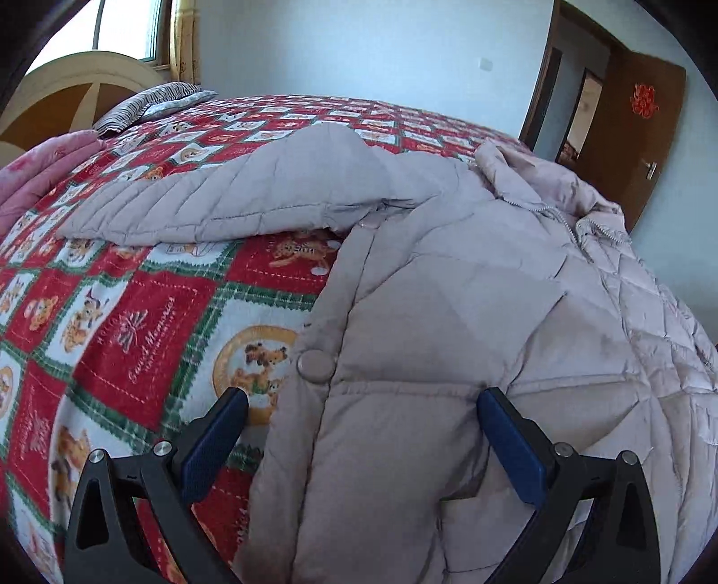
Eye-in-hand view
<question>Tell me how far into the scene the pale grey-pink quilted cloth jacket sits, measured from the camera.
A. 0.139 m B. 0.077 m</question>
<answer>A</answer>
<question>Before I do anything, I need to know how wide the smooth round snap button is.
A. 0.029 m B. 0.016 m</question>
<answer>B</answer>
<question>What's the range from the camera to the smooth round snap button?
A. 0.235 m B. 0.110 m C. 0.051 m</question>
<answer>B</answer>
